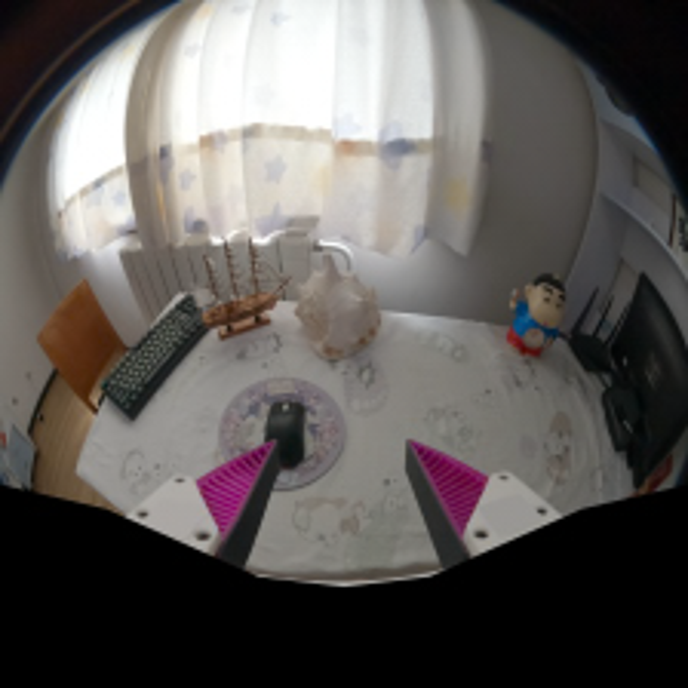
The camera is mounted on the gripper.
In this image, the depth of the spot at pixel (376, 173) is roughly 58 centimetres.
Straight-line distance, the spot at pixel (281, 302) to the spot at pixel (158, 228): 52 centimetres.
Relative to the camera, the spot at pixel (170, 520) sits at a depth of 6 centimetres.
